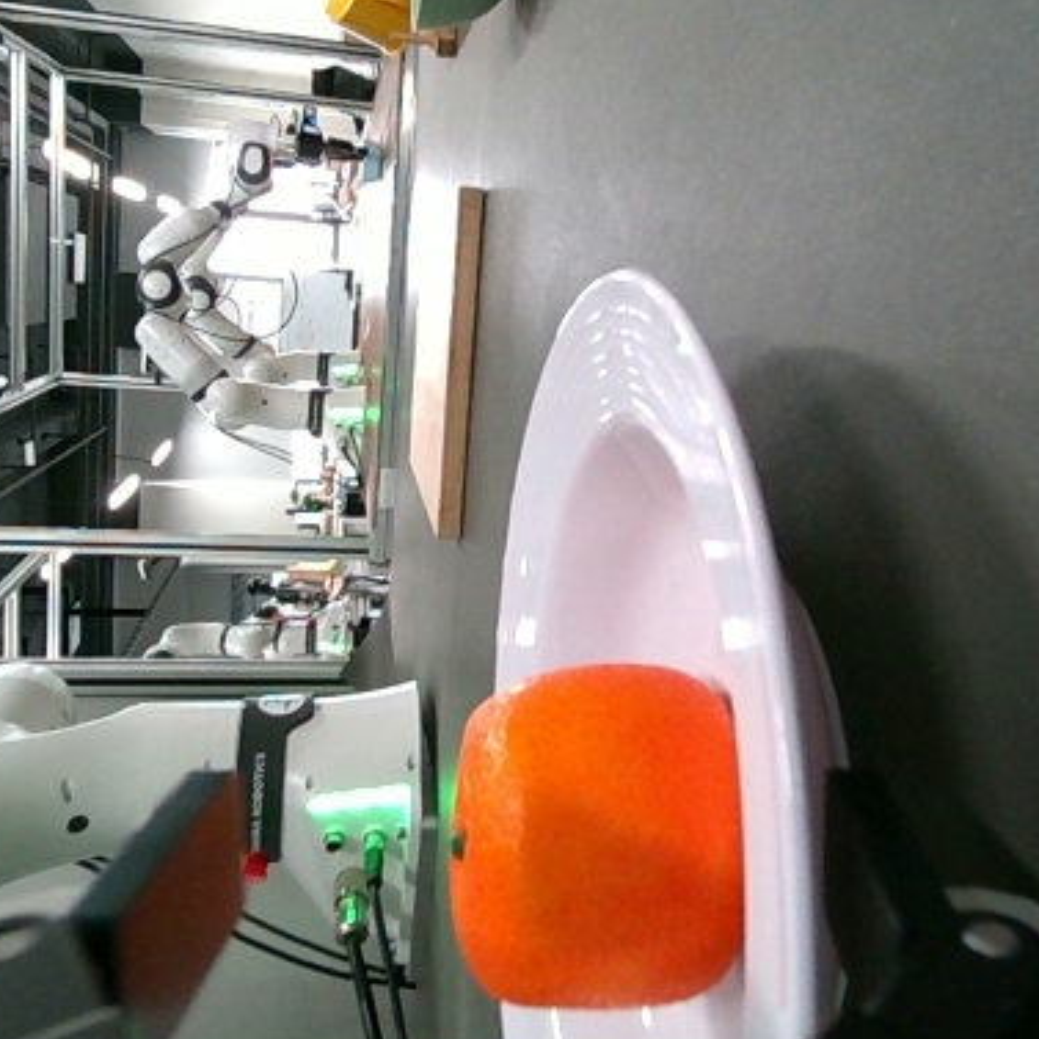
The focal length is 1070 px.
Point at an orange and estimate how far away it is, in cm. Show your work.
Pixel: (596, 811)
Edge pixels: (596, 665), (596, 1007)
Size in the image = 1007 - 665 = 342 px
True size ~ 6.2 cm
Depth = focal length * true size / size in the image = 1070 * 6.2 / 342 = 19.4 cm
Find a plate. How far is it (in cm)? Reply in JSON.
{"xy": [640, 558], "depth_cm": 26.8}
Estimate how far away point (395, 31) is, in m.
0.984
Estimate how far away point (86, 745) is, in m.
0.784
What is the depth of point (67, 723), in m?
0.872
